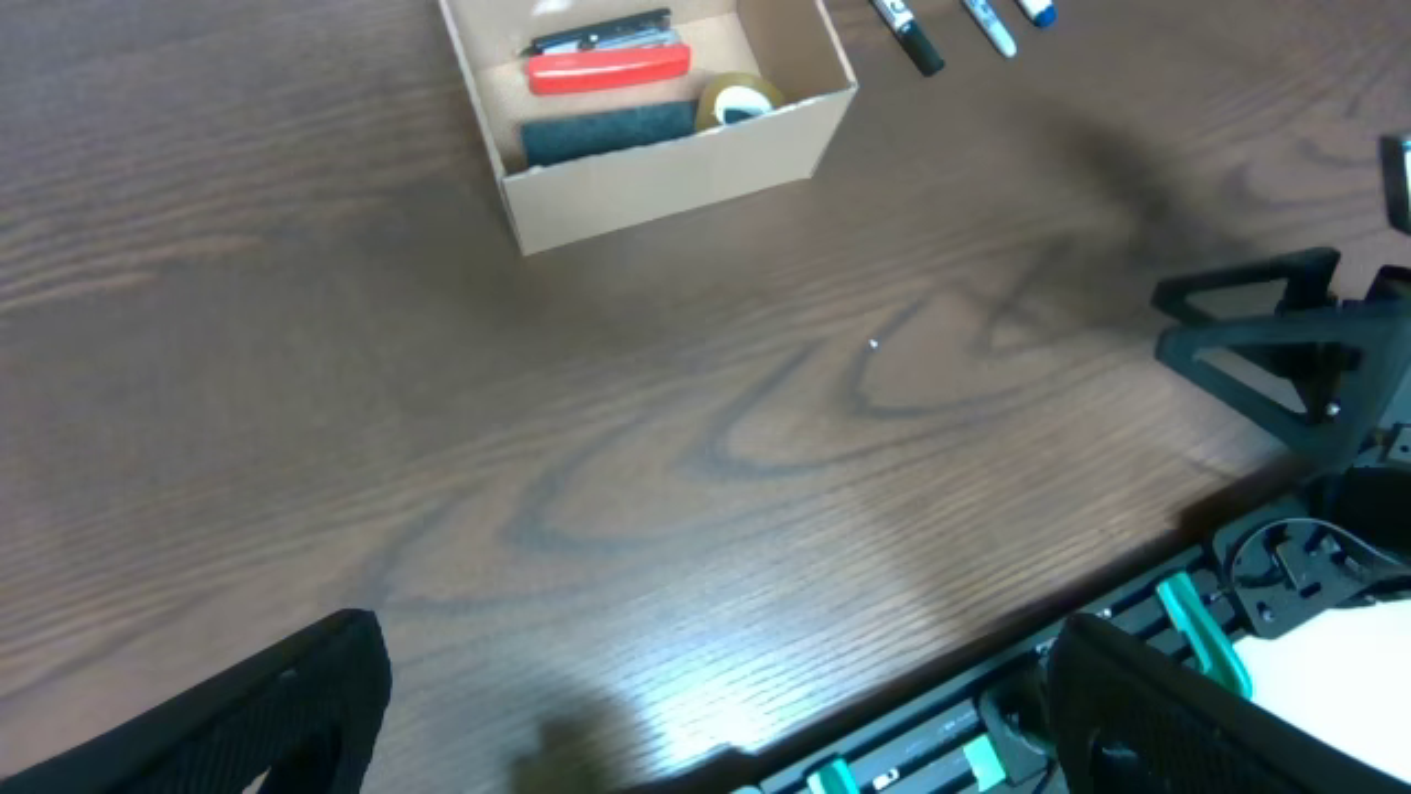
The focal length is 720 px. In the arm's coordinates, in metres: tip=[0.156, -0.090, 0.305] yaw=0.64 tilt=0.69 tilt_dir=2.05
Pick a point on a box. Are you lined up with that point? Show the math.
Box: at (576, 199)
Going straight down, the gripper lands at: (631, 579)
Error right in the picture ≈ -0.038 m
Error up in the picture ≈ 0.198 m
Picture right, in the arm's axes = (cos(yaw), sin(yaw)) = (cos(0.64), sin(0.64)) = (0.802, 0.597)
Picture up, in the arm's axes = (-sin(yaw), cos(yaw)) = (-0.597, 0.802)
Move = error right × picture right + error up × picture up = -0.038 × (0.802, 0.597) + 0.198 × (-0.597, 0.802) = (-0.149, 0.136) m
New position = tip + move = (0.156, -0.090) + (-0.149, 0.136) = (0.007, 0.046) m
Distance to move = √((-0.149)² + 0.136²) = 0.202 m
Lined up (within 0.02 m)? 0.202 ≥ 0.02, so no
